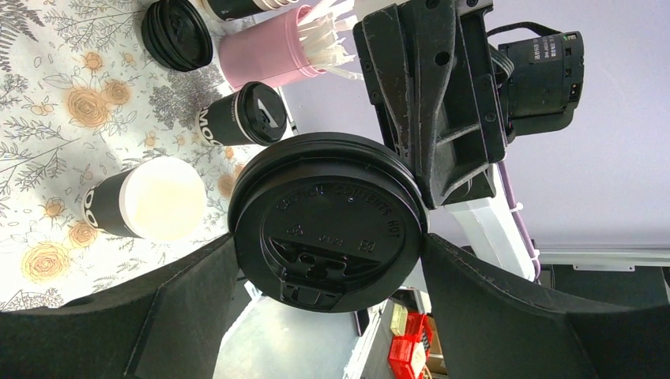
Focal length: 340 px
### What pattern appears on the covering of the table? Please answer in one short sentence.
It has a pattern of yellow-orange flowers and grey leafy sprigs on a white background.

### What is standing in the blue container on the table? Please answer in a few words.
Pale sticks, but the container is pink.

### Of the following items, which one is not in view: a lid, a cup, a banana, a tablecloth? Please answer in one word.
Banana

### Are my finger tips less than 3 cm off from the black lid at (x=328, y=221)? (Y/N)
Y

